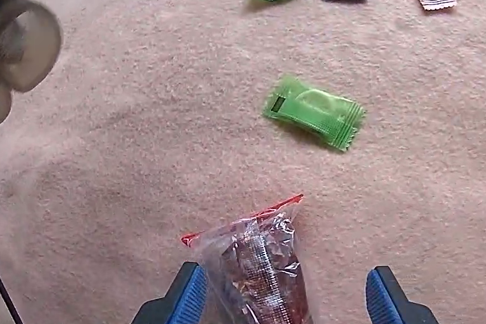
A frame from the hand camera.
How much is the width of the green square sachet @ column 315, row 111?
24 mm

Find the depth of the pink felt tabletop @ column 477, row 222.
144 mm

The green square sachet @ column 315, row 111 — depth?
174 mm

